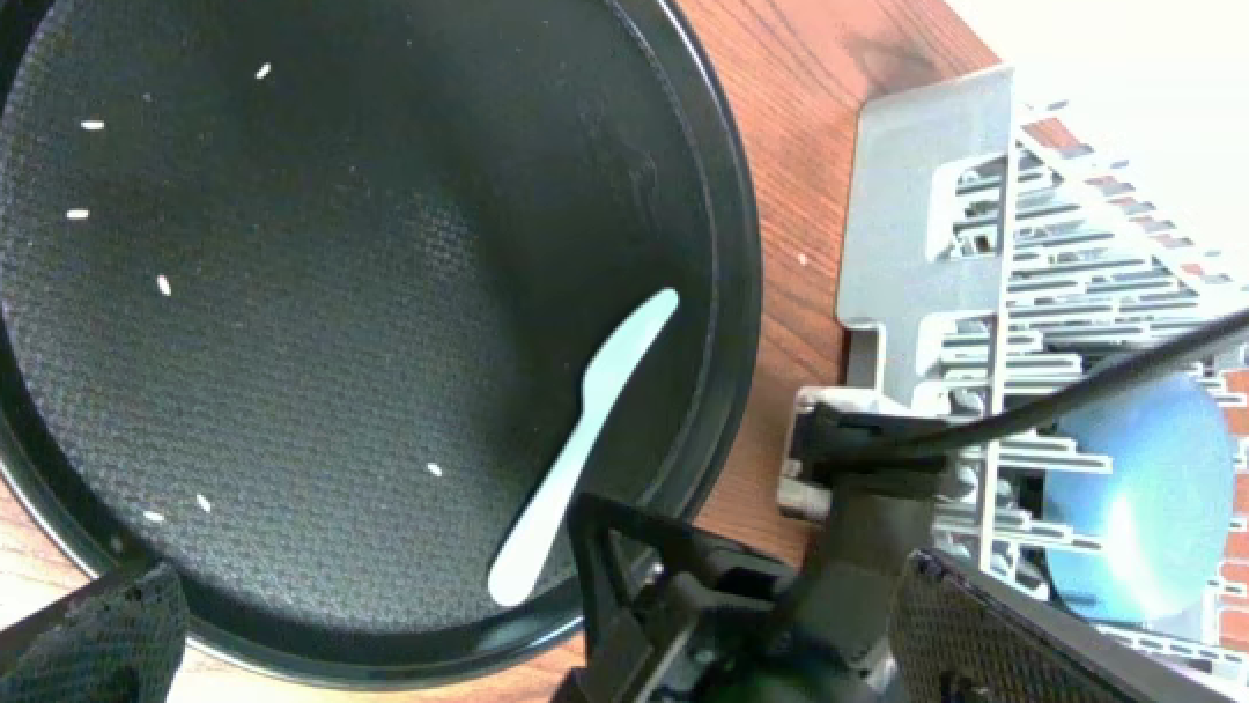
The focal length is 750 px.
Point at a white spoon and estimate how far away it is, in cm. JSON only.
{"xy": [618, 357], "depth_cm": 37.7}
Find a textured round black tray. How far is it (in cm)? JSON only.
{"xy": [412, 202], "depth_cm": 32.0}
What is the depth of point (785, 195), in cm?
46.3
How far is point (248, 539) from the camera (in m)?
0.276
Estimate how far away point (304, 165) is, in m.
0.296
